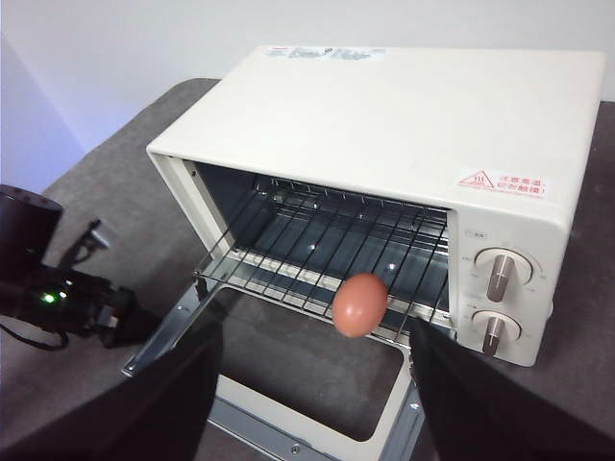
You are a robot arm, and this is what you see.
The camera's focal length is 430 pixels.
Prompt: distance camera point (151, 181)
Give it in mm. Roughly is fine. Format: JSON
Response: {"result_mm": 752}

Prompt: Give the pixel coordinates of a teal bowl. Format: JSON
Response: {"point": null}

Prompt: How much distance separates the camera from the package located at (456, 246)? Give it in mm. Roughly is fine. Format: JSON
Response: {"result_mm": null}

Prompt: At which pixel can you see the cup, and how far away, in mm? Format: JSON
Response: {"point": null, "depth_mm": null}

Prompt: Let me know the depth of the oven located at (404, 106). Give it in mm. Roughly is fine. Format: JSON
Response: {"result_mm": 369}

